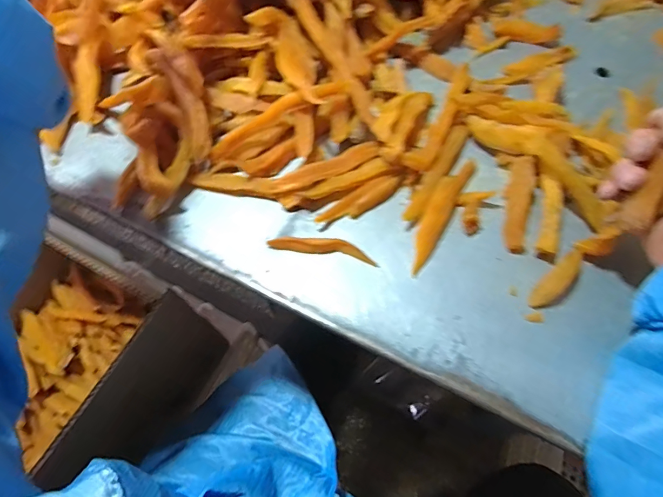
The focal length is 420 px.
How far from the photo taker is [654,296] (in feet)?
0.878

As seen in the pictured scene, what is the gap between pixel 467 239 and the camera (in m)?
0.352

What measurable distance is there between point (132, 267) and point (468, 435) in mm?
690

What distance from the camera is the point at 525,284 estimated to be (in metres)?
0.331

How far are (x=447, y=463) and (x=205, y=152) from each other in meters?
0.670

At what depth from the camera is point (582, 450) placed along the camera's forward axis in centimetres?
27.4

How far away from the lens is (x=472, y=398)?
29.7 centimetres

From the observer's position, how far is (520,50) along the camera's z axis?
45.5 cm

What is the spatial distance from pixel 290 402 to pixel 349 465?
514 mm

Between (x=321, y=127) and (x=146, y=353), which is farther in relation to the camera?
(x=146, y=353)

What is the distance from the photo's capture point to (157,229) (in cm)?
37.4

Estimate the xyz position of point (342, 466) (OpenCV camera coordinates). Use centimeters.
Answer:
(2.4, 49.0, 94.1)

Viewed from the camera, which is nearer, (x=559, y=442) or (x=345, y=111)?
(x=559, y=442)

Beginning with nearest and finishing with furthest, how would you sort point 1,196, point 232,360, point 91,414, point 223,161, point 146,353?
point 1,196, point 223,161, point 91,414, point 146,353, point 232,360

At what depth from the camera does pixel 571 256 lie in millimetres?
329

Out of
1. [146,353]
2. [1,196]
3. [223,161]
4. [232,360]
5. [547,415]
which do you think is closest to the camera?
[1,196]

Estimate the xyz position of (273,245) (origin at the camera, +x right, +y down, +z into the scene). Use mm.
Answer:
(-49, -2, 351)

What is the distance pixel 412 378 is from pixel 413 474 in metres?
0.203

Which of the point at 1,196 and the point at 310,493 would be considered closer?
the point at 1,196

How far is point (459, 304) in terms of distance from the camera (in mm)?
327

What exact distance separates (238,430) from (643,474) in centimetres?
39.0

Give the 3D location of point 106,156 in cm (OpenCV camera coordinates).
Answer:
(-22.4, -9.1, 41.1)

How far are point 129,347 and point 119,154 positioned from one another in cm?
20.3
